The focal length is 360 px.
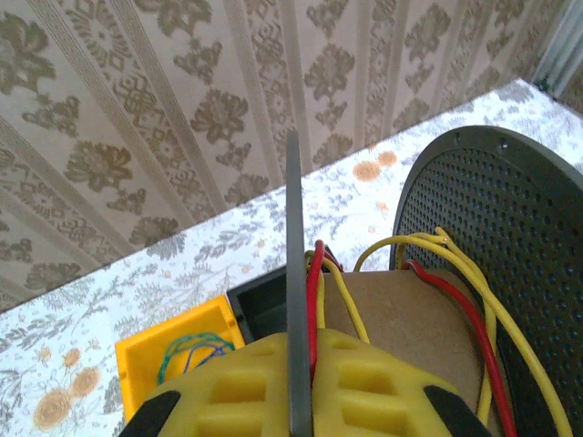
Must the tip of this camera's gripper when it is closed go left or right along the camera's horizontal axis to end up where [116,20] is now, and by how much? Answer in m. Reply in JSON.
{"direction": "left", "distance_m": 0.148}

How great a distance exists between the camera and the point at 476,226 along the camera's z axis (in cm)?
12.2

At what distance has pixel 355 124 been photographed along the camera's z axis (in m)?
0.514

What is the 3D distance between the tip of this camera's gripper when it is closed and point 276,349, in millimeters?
15

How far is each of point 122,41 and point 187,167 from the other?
0.161m

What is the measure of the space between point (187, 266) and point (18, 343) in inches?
9.03

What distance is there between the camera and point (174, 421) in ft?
0.186

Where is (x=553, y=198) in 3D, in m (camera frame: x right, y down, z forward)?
(0.066, -0.005, 0.090)

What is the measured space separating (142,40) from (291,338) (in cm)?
33.0

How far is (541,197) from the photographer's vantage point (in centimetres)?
9.4

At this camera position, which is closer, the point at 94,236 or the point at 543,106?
the point at 94,236

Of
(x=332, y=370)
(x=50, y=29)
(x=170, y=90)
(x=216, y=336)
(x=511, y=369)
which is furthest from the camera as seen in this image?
(x=216, y=336)

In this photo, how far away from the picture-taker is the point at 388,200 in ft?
1.659

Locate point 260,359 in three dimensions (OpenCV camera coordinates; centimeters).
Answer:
(-0.7, 3.0, 7.5)

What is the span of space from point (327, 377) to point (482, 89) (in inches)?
25.83

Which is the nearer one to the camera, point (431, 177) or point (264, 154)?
point (431, 177)

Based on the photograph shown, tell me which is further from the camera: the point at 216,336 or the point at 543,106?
the point at 543,106

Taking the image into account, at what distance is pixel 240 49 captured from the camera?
354 mm

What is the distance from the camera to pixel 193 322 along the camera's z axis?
1.212 feet

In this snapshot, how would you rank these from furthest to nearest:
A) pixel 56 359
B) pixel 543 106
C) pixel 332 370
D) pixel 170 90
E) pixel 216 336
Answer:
pixel 543 106, pixel 56 359, pixel 216 336, pixel 170 90, pixel 332 370

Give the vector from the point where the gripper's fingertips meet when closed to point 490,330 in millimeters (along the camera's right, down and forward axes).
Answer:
(59, 0, 16)

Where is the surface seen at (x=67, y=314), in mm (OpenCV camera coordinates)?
(-299, 126, 463)

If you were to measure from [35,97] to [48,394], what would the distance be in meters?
0.334

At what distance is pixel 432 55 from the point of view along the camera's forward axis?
0.480 metres

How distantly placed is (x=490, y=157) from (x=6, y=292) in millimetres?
566

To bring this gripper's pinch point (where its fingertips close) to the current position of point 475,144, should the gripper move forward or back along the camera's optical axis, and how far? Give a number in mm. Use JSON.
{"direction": "forward", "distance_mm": 25}

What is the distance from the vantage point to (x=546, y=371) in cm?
9.5
